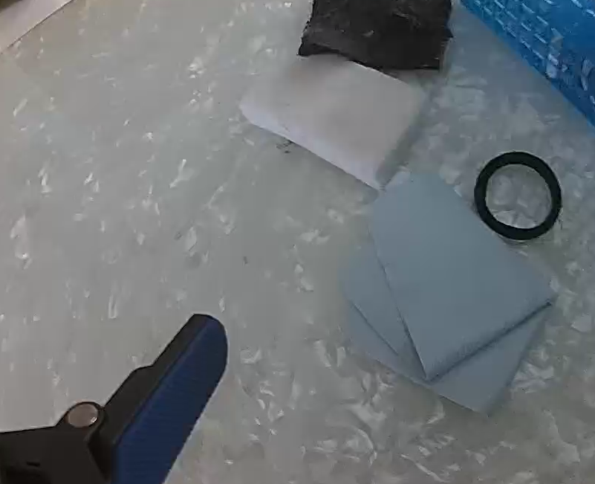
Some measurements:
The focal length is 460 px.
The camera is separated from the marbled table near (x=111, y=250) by 0.25 m.
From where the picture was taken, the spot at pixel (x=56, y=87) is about 0.31 m away.
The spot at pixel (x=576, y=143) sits 0.20 m from the camera.
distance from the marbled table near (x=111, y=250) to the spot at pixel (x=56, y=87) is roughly 0.16 m
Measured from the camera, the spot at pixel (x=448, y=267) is 0.20 m away.
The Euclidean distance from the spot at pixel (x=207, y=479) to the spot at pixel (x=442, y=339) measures 0.13 m.
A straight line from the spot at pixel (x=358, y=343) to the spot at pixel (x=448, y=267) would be 0.05 m long.
